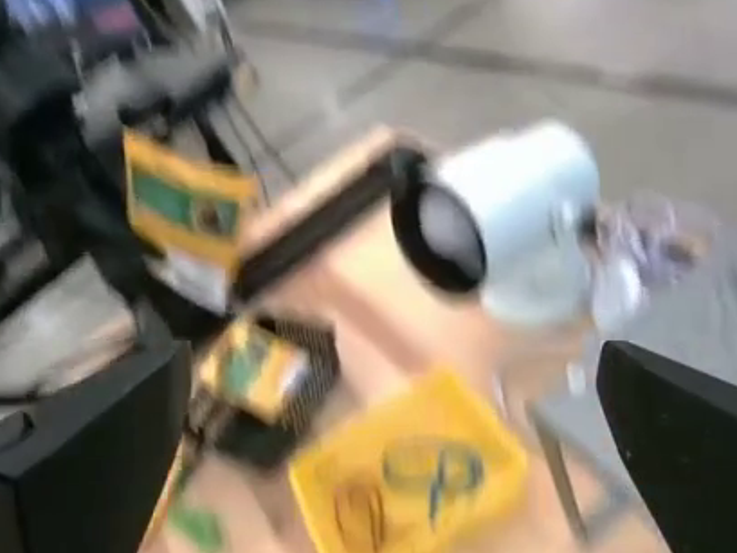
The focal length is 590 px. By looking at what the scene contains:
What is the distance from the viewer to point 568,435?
0.290 metres

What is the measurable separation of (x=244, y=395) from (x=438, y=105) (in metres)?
2.550

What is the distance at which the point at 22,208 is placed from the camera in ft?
1.112

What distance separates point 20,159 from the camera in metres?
0.340

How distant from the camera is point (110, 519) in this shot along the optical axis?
0.077 metres

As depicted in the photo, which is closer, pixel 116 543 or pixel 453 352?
pixel 116 543

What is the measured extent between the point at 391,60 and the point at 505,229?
3.346 m

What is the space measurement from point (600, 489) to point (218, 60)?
0.993 meters

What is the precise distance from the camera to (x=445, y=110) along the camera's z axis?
2796mm

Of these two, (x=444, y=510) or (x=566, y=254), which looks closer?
(x=444, y=510)

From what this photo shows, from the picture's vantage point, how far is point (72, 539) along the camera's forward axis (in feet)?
0.225

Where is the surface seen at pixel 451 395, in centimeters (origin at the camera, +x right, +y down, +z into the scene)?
(6.6, 9.6, 47.9)

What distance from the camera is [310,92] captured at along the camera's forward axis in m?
3.617

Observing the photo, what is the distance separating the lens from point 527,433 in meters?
0.470

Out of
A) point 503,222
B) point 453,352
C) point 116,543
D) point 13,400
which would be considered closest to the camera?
point 116,543

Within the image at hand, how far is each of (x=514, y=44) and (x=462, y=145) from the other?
2.878 feet

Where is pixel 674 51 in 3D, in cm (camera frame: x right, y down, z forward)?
(124.4, -91.7, 240.7)

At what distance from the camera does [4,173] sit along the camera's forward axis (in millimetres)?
341

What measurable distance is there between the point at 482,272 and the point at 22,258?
33.12 inches

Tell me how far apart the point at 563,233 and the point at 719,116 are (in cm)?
192.5

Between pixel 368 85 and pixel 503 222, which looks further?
pixel 368 85

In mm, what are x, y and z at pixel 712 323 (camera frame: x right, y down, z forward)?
(174, 24, 304)

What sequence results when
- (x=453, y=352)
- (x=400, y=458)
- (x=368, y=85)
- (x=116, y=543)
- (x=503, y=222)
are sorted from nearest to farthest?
1. (x=116, y=543)
2. (x=503, y=222)
3. (x=400, y=458)
4. (x=453, y=352)
5. (x=368, y=85)
